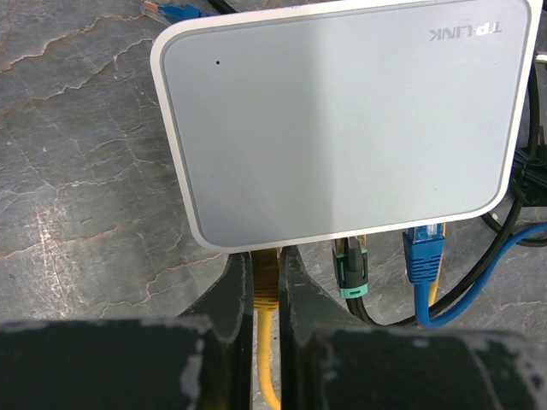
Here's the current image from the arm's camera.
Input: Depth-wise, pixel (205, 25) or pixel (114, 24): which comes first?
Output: pixel (205, 25)
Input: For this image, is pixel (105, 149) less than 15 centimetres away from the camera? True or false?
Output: false
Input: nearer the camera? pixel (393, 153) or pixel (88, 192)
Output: pixel (393, 153)
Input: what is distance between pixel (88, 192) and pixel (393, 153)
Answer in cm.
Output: 15.5 centimetres
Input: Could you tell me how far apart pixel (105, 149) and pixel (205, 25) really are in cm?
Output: 12.5 centimetres
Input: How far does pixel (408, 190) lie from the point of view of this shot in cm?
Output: 11.6 centimetres
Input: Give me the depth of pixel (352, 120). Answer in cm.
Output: 10.5 centimetres
